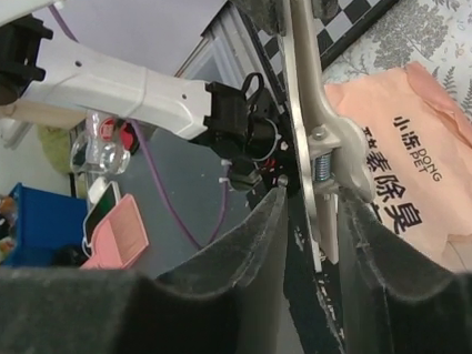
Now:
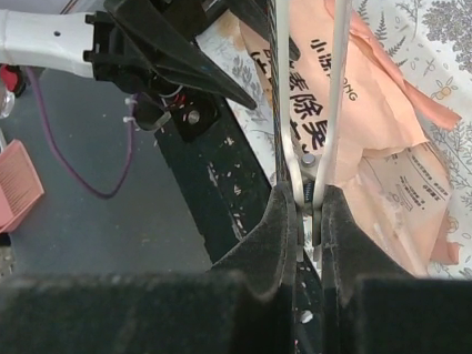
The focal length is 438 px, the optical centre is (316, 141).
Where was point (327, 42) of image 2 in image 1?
[410, 119]
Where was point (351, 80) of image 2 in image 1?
[435, 159]
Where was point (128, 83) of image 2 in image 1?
[224, 148]
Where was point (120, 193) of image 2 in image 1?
hidden
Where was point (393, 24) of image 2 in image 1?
out of view
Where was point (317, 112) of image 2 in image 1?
[399, 195]
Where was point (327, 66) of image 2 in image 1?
[410, 144]
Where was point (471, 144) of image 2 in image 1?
out of view
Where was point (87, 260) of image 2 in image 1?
hidden
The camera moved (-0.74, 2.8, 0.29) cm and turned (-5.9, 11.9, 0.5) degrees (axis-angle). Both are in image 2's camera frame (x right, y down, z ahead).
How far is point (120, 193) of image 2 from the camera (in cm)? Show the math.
Same point in image 1: hidden, so can't triangulate
Estimated depth: about 65.9 cm
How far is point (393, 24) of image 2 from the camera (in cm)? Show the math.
Same point in image 1: out of view, so can't triangulate
Estimated depth: about 50.0 cm
